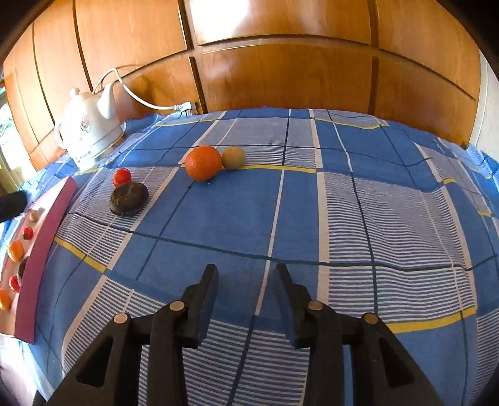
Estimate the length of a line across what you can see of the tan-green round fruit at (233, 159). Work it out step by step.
Real size ≈ 2.7 cm
Edges: (233, 146), (233, 170)
Apparent size = 170 - 146 = 24 px
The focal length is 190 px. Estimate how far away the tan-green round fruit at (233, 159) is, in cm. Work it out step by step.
Depth = focal length · real size / apparent size = 190 · 2.7 / 24 = 21.4 cm
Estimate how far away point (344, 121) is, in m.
0.280
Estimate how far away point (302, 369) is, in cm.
7.8
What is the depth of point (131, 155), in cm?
28.0
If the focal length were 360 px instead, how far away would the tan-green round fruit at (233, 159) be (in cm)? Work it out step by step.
Depth = focal length · real size / apparent size = 360 · 2.7 / 24 = 40.5 cm
